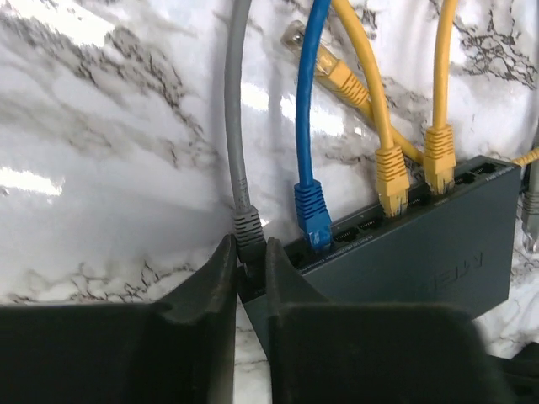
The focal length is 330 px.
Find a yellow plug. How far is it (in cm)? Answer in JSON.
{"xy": [392, 176], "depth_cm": 15.5}
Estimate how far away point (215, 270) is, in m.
0.10
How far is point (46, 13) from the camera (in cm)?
10.3
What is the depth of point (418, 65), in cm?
16.1
